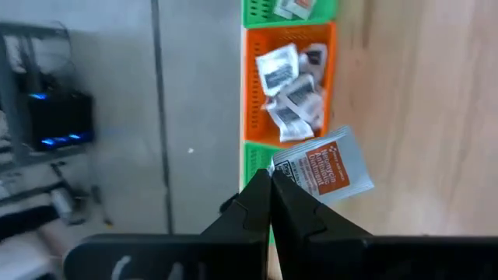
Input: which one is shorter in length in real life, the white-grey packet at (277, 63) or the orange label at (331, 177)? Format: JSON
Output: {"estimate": "orange label"}
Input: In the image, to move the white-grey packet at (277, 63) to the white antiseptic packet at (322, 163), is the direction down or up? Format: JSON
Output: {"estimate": "down"}
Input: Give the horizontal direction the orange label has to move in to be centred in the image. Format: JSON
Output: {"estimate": "left"}
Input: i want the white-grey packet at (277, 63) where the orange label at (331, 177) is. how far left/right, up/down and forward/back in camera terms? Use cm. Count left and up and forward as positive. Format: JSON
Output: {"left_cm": -0.2, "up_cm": -11.1, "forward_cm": -19.6}
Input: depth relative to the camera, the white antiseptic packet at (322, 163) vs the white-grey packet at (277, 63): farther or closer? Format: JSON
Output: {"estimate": "closer"}
